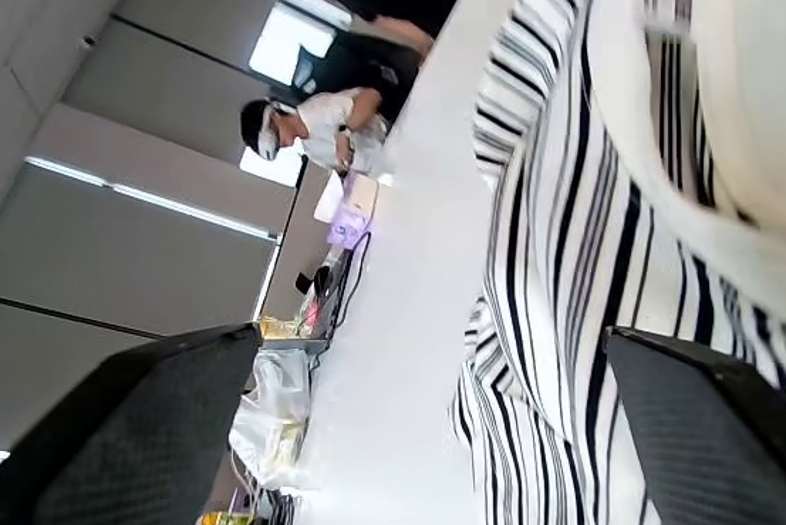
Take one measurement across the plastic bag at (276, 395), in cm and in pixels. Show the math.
Real span ≈ 25.4 cm
Endpoints: (256, 478), (287, 351)
Span in pixels = √((287 - 256)² + (478 - 351)²) = 131 px
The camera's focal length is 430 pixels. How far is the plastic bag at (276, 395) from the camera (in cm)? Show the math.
Depth = focal length × real span / span in pixels = 430 × 25.4 / 131 = 83.4 cm
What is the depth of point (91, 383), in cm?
6.1
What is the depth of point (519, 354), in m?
0.200
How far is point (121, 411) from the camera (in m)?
0.058
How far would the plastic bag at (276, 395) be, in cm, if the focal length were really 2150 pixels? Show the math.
Depth = focal length × real span / span in pixels = 2150 × 25.4 / 131 = 416.9 cm
